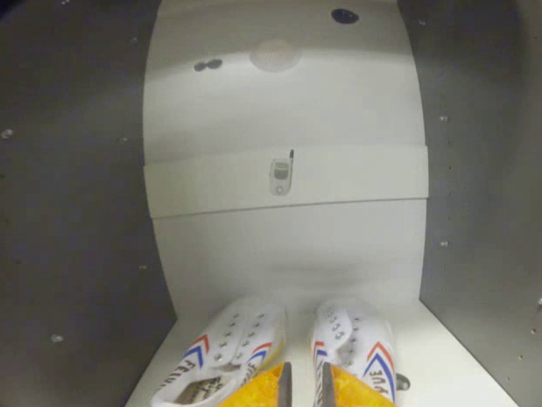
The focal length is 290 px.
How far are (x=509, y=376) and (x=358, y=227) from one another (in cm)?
25.3

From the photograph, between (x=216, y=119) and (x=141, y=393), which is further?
(x=216, y=119)

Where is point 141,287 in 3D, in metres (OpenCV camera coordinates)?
(-0.150, 0.099, 0.288)

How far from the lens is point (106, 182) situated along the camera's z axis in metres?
0.251

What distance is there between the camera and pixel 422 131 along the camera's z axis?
1.037 feet

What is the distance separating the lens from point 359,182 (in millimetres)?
327

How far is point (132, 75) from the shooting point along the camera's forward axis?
0.289m

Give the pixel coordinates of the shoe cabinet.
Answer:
(35, 217)

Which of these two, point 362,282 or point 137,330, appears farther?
point 362,282

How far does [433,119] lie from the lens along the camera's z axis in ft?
0.944

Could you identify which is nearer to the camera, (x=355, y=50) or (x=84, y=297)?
(x=84, y=297)

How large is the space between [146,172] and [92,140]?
11.4 centimetres

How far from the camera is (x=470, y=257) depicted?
22.5 cm

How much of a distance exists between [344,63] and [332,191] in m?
0.191

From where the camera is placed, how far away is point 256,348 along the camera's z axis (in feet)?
0.721

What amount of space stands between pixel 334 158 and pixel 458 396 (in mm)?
312

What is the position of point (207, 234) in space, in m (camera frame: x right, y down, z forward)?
(-0.078, 0.041, 0.345)

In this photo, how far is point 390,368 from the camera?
0.178 meters
